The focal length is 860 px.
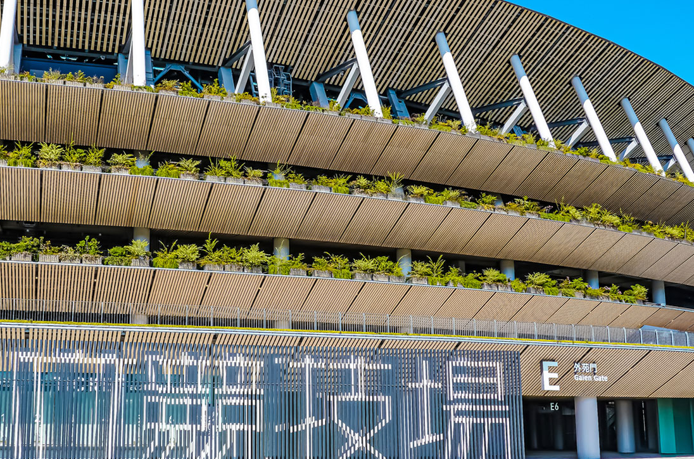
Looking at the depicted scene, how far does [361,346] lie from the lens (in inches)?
1225

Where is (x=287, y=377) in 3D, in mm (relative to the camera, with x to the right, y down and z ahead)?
(-891, 2186, 12687)

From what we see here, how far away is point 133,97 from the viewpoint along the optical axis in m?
31.5

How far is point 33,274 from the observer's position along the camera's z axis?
97.0 ft

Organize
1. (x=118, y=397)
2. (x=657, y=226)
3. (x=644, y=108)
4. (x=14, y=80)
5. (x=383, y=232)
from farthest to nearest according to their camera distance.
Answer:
(x=644, y=108) → (x=657, y=226) → (x=383, y=232) → (x=14, y=80) → (x=118, y=397)

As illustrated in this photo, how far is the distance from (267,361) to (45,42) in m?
32.1

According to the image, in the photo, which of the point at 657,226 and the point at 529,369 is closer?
the point at 529,369

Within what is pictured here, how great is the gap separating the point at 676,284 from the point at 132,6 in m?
31.5

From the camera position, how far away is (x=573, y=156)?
38.6m

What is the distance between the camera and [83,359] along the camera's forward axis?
11831mm

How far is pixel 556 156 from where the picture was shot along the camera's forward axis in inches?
1521

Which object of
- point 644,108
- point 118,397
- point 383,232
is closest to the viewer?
point 118,397

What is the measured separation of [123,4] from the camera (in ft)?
126

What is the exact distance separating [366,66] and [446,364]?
27.1m

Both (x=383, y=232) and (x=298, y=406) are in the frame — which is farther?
(x=383, y=232)

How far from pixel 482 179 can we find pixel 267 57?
39.9 feet

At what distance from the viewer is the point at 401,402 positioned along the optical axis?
13116 mm

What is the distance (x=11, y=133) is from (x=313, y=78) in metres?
17.4

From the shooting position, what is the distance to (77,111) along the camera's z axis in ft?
103

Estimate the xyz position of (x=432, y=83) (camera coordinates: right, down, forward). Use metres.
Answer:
(4.39, -7.63, 46.20)

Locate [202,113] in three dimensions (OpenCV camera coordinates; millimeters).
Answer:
(-5523, -4418, 32679)

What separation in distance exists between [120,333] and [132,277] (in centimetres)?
315

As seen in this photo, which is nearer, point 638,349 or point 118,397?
point 118,397
